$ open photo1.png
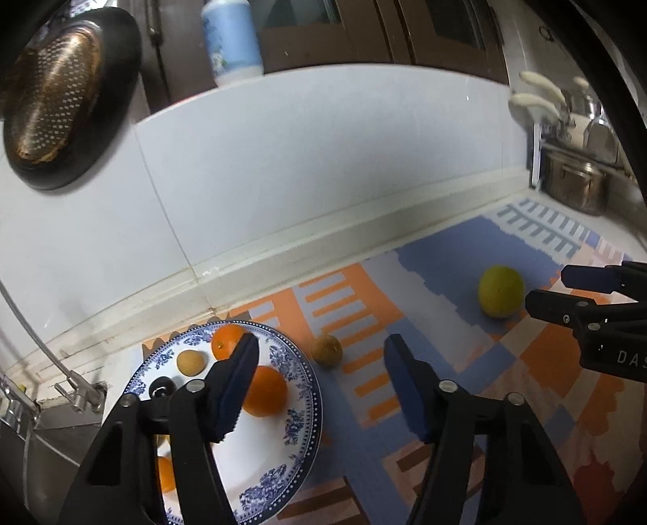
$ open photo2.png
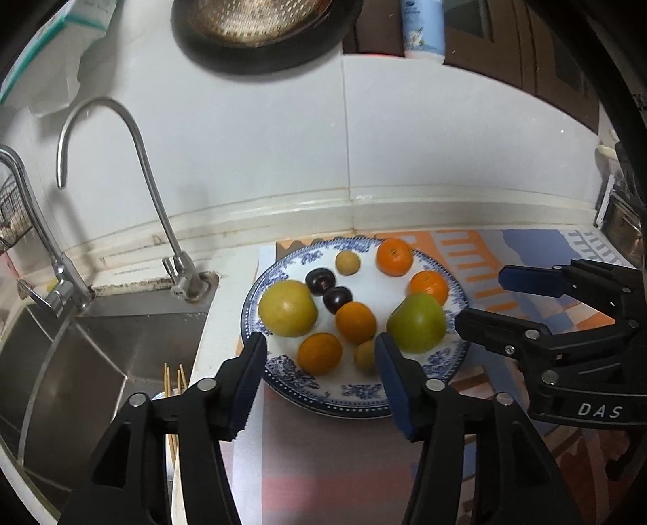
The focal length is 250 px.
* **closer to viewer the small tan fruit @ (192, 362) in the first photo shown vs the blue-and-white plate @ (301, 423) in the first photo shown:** The blue-and-white plate.
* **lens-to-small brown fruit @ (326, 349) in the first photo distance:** 194 millimeters.
